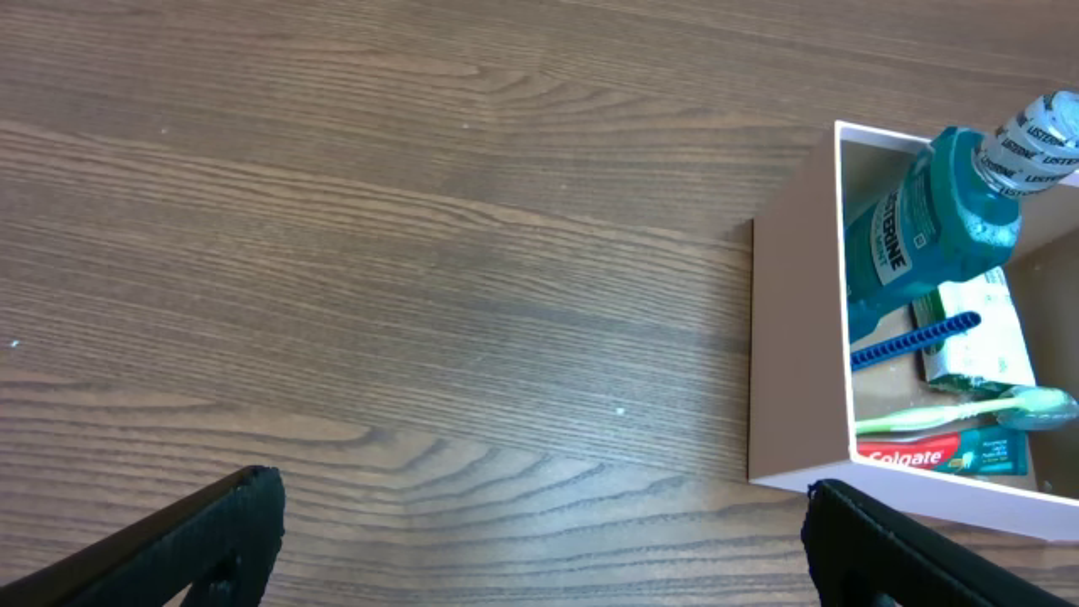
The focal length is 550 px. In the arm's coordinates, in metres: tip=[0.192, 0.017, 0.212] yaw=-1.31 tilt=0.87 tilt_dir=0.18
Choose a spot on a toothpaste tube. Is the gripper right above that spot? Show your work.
Toothpaste tube: pixel (980, 449)
Where the gripper would land: (497, 526)
Gap right in the image ≈ 0.289 m
Gap up in the image ≈ 0.046 m
Image right, in the arm's axes = (cos(yaw), sin(yaw)) = (cos(-1.31), sin(-1.31)) = (0.258, -0.966)
Image up, in the arm's axes = (-sin(yaw), cos(yaw)) = (0.966, 0.258)
Move = gap right × image right + gap up × image up = 0.289 × (0.258, -0.966) + 0.046 × (0.966, 0.258) = (0.119, -0.267) m
New position = tip + move = (0.192, 0.017) + (0.119, -0.267) = (0.311, -0.250) m
Length of the move = √(0.119² + (-0.267)²) = 0.292 m
Lined up (within 0.02 m)? 0.292 ≥ 0.02, so no
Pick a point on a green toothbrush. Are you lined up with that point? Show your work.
Green toothbrush: pixel (1032, 407)
Where the gripper would land: (497, 526)
Gap right in the image ≈ 0.311 m
Gap up in the image ≈ 0.068 m
Image right, in the arm's axes = (cos(yaw), sin(yaw)) = (cos(-1.31), sin(-1.31)) = (0.258, -0.966)
Image up, in the arm's axes = (-sin(yaw), cos(yaw)) = (0.966, 0.258)
Move = gap right × image right + gap up × image up = 0.311 × (0.258, -0.966) + 0.068 × (0.966, 0.258) = (0.146, -0.283) m
New position = tip + move = (0.192, 0.017) + (0.146, -0.283) = (0.338, -0.266) m
Length of the move = √(0.146² + (-0.283)²) = 0.318 m
Lined up (within 0.02 m)? 0.318 ≥ 0.02, so no
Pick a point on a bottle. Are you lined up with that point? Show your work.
Bottle: pixel (934, 235)
Where the gripper would land: (497, 526)
Gap right in the image ≈ 0.199 m
Gap up in the image ≈ 0.128 m
Image right, in the arm's axes = (cos(yaw), sin(yaw)) = (cos(-1.31), sin(-1.31)) = (0.258, -0.966)
Image up, in the arm's axes = (-sin(yaw), cos(yaw)) = (0.966, 0.258)
Move = gap right × image right + gap up × image up = 0.199 × (0.258, -0.966) + 0.128 × (0.966, 0.258) = (0.175, -0.159) m
New position = tip + move = (0.192, 0.017) + (0.175, -0.159) = (0.367, -0.142) m
Length of the move = √(0.175² + (-0.159)²) = 0.236 m
Lined up (within 0.02 m)? 0.236 ≥ 0.02, so no
